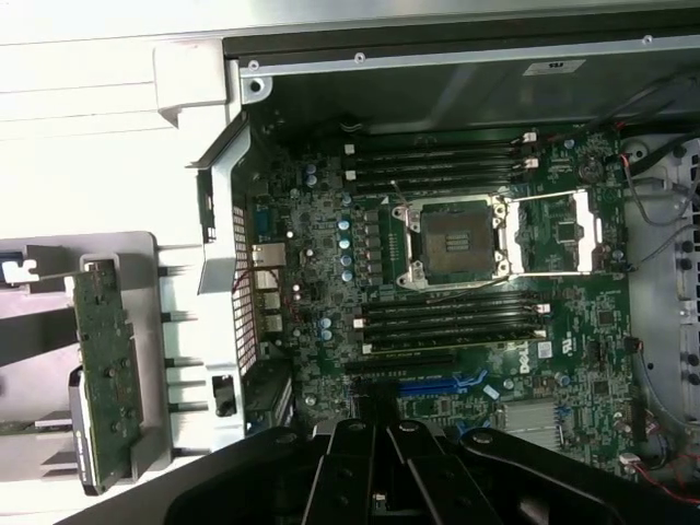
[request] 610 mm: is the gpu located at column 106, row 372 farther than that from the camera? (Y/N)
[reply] N.
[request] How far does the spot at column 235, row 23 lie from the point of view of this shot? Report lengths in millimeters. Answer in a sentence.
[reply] Its depth is about 363 mm.
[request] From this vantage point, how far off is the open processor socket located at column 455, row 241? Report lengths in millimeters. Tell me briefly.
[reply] 352 mm, roughly.
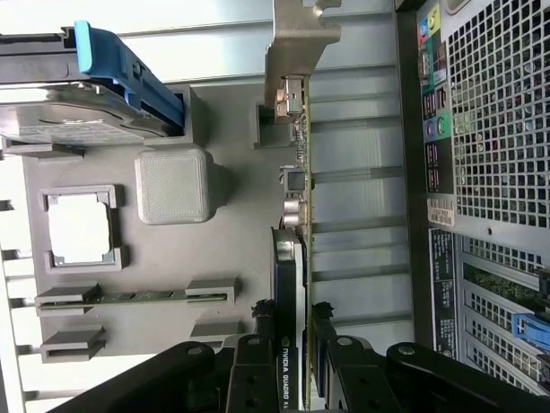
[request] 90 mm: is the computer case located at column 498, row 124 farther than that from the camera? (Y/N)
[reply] Y.
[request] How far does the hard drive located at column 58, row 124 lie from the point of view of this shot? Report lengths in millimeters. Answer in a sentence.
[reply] Its depth is about 170 mm.
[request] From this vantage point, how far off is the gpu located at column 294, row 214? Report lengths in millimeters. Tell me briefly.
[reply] 157 mm, roughly.
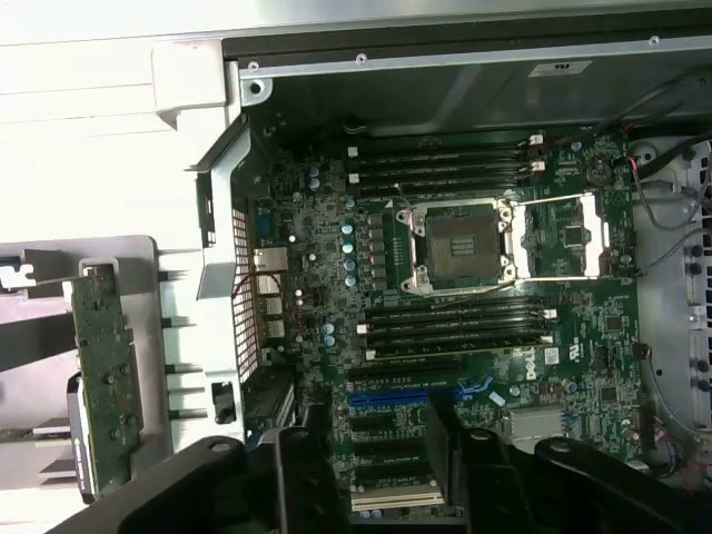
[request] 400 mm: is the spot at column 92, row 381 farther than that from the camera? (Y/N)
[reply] N.
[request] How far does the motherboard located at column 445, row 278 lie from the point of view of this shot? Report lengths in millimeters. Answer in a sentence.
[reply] Its depth is about 352 mm.
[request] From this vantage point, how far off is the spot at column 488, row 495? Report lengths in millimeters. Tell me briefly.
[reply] 81 mm, roughly.
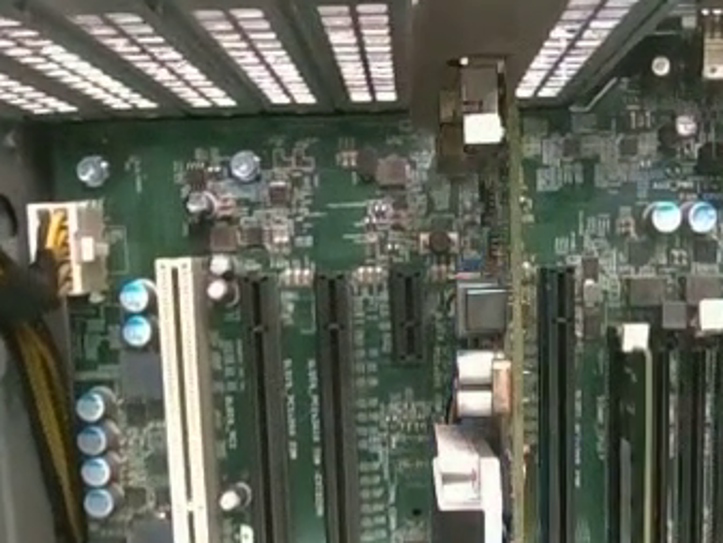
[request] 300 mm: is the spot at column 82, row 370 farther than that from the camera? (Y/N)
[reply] N.
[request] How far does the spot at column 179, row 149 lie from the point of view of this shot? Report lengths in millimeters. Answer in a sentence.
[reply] Its depth is about 240 mm.
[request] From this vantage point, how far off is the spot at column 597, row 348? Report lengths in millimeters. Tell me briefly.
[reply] 234 mm, roughly.
